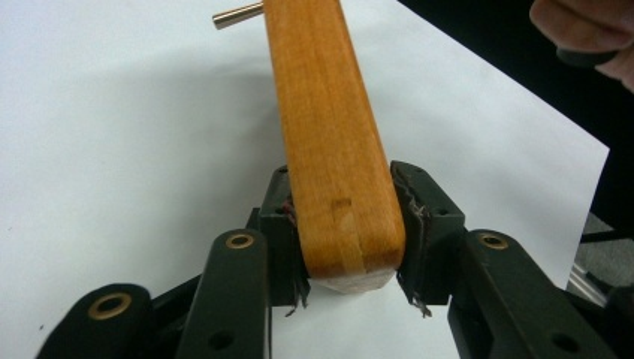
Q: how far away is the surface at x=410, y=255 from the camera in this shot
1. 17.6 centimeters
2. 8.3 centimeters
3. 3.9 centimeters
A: 2
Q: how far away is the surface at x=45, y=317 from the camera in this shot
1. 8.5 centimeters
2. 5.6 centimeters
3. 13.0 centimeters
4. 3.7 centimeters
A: 3
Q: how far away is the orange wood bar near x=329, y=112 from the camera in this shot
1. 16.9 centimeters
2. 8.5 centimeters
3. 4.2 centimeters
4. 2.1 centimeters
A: 2
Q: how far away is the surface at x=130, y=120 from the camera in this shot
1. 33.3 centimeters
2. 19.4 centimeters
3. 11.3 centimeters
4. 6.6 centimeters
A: 2
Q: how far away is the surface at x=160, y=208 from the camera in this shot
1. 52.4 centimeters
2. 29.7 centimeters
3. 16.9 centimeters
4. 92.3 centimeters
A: 3
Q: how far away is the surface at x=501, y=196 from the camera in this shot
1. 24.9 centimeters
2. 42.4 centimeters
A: 1
